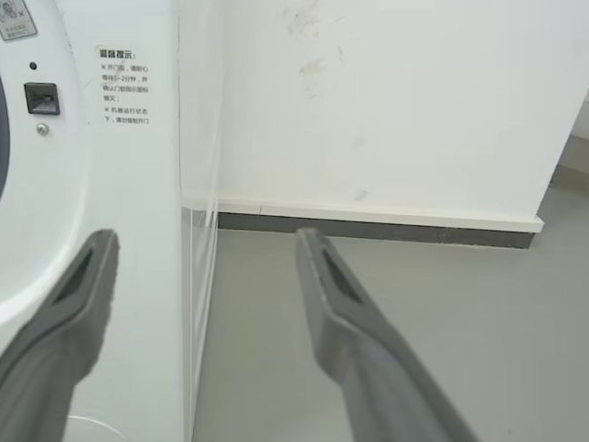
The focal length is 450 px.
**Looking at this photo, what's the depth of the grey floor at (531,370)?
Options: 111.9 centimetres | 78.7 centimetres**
78.7 centimetres

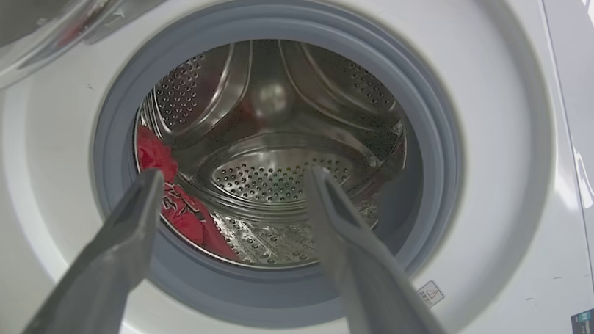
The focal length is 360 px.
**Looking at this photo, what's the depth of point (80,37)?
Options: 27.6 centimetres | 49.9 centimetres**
27.6 centimetres

